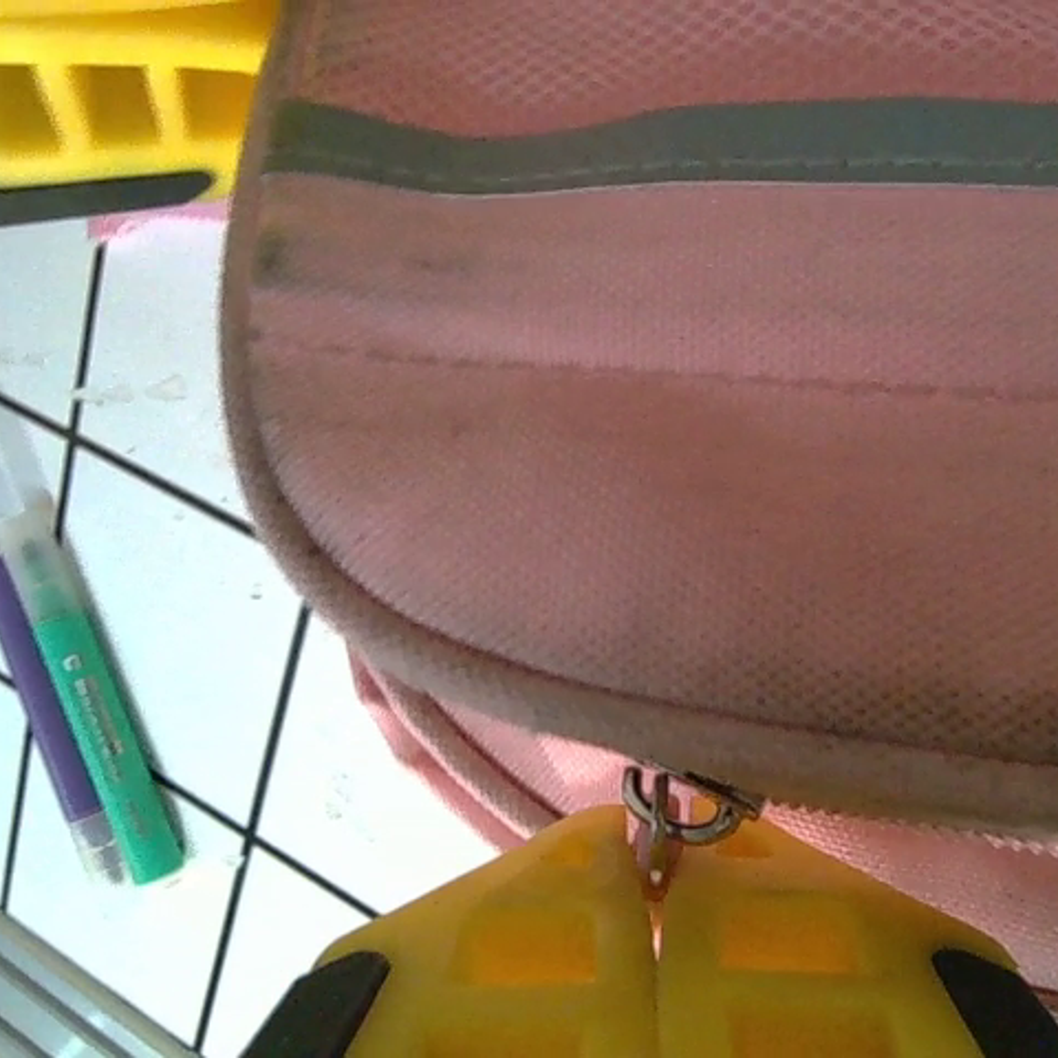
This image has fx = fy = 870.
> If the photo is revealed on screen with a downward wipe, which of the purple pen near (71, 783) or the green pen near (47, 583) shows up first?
the green pen
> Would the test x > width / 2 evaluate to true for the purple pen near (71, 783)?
no
